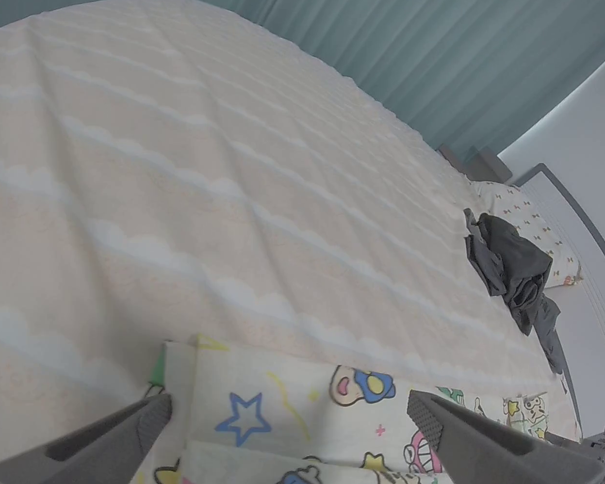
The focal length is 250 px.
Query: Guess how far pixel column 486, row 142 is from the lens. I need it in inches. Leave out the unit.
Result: 60.5
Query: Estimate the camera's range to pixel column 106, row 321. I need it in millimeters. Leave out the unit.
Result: 93
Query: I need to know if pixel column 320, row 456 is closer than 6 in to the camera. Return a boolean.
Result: true
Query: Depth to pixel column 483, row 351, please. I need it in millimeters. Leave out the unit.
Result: 290
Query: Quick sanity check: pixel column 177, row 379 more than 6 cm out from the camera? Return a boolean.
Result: true
